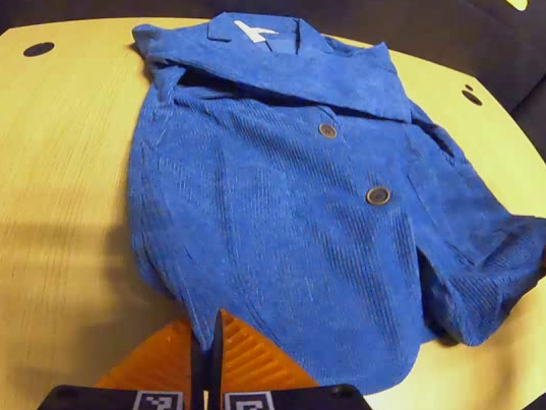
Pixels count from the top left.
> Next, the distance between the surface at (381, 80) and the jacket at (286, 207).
29 cm
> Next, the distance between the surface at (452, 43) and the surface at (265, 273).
72 cm
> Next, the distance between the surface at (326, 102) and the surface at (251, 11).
33 cm
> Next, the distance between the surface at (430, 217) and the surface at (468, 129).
31 cm
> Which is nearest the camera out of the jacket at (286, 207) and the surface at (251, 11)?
the jacket at (286, 207)
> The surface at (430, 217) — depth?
30 cm
